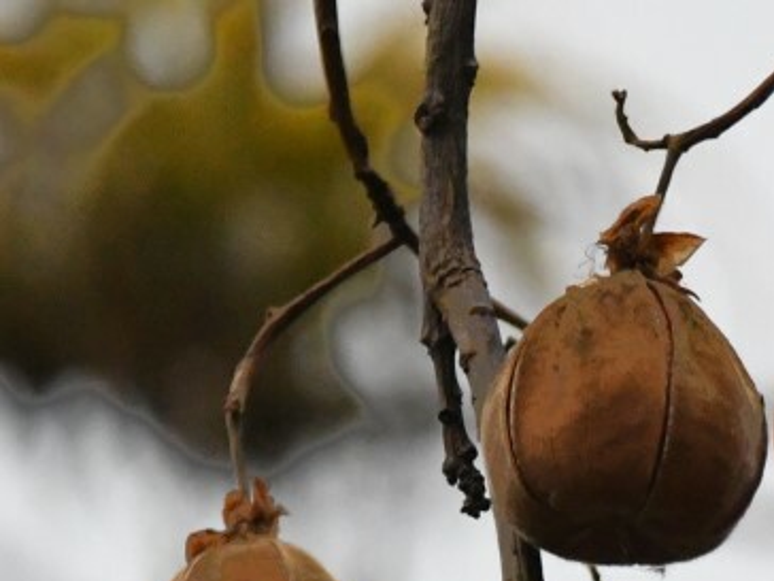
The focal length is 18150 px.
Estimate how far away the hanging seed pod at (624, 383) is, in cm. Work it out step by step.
Edges: (643, 197), (643, 567)
Physical size ≈ 8.4 cm
Size in pixels = 567 − 197 = 370 px
Distance = focal length × physical size / size in pixels = 18150 × 8.4 / 370 = 412.1 cm
